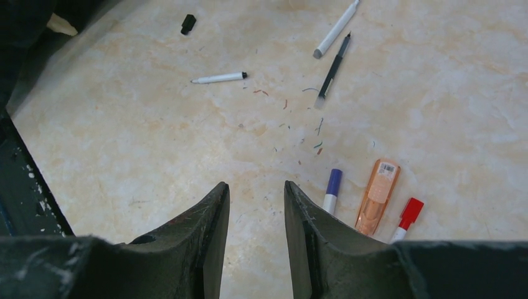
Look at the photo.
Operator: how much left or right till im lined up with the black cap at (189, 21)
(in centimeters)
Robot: left by 11.5 centimeters
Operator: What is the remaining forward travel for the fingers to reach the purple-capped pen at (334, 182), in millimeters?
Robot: about 87 millimeters
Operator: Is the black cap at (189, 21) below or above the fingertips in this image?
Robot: above
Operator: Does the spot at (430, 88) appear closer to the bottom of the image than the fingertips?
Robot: no
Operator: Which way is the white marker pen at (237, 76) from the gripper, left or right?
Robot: left
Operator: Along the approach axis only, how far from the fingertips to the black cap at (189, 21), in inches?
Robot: about 14.0 inches
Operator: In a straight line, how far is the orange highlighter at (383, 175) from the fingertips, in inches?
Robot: about 7.6 inches
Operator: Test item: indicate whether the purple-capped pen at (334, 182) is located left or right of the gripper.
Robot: right
